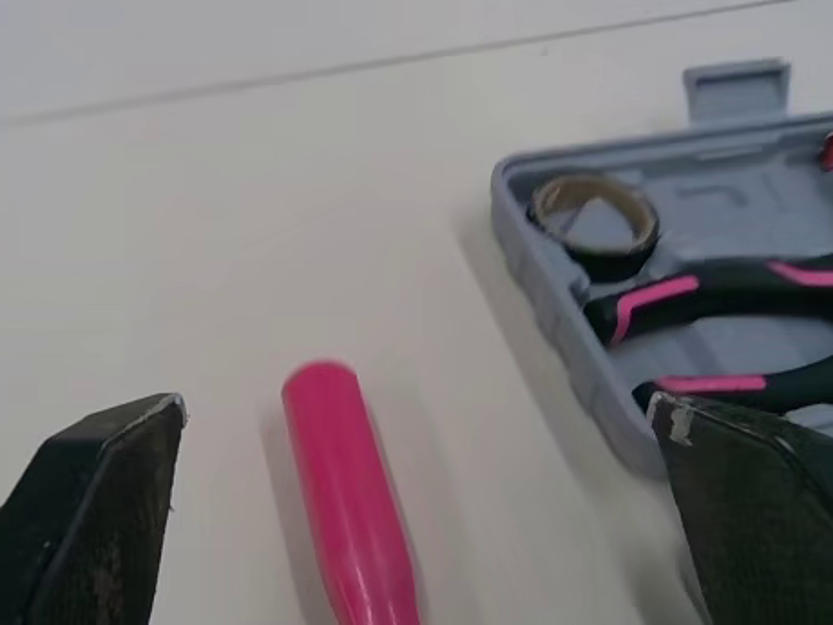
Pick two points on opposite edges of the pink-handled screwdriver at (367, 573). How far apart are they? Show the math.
Actual size ≈ 2.0 cm
Edge pixels: (325, 585), (412, 561)
Size in the image = √((412 - 325)² + (585 - 561)²) = 90 px
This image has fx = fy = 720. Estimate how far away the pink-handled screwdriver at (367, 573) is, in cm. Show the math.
Depth = focal length × actual size / size in the image = 720 × 2.0 / 90 = 16.0 cm
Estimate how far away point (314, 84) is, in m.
0.313
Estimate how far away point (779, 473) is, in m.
0.073
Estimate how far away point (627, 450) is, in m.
0.177
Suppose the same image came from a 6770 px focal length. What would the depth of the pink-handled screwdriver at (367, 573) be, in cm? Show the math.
Depth = focal length × actual size / size in the image = 6770 × 2.0 / 90 = 150.4 cm
